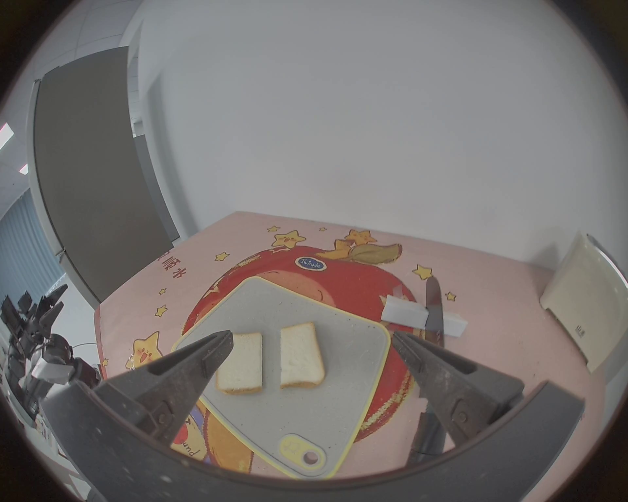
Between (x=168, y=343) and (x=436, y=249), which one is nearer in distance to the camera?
(x=168, y=343)

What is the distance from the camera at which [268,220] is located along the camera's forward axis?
1.721 ft

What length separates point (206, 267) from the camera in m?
0.349

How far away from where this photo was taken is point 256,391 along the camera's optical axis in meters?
0.148

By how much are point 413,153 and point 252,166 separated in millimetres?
448

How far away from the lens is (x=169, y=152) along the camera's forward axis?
0.642m

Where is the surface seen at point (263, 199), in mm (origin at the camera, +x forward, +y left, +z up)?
(539, 167, 170)

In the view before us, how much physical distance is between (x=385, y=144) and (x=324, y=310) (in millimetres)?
346

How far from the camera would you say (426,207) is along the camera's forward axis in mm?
333

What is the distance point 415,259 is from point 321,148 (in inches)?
12.94

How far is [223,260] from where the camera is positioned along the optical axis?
365 mm

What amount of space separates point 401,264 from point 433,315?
0.506ft

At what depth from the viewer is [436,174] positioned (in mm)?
288

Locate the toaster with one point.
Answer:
[582,306]

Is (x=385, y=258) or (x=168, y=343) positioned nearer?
(x=168, y=343)

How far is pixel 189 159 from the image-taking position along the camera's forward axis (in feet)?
1.970

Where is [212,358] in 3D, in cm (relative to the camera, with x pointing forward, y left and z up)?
(6.9, 5.1, -5.4)
